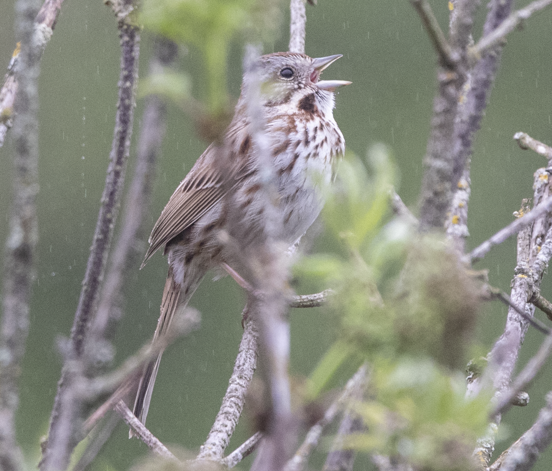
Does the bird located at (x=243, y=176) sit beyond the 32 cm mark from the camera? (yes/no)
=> yes
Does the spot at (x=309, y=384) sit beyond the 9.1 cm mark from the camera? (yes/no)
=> yes
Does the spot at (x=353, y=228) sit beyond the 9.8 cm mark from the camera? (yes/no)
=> yes
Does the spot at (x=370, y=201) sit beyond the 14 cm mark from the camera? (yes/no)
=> yes
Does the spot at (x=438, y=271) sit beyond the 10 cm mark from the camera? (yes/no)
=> yes
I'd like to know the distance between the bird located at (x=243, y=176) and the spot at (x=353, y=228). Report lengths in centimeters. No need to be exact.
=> Approximately 20 cm.
